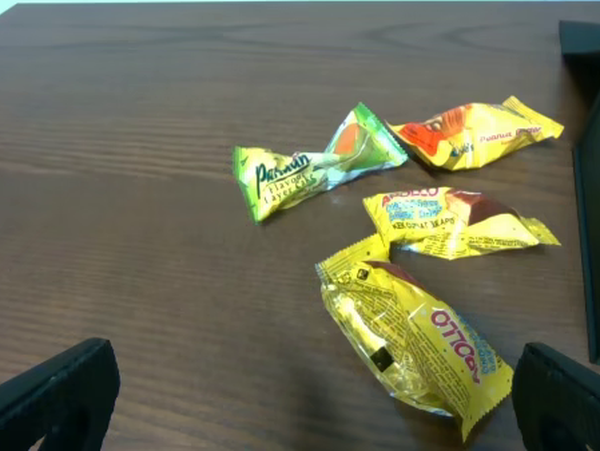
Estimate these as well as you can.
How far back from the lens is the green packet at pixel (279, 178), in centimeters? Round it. 29 cm
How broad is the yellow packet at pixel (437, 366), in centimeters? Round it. 5 cm
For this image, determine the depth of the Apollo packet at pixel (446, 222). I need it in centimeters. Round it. 27 cm
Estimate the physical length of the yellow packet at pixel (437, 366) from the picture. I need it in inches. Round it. 4 in
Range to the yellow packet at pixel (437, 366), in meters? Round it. 0.20 m
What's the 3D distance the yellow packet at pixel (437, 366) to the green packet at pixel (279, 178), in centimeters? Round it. 15 cm
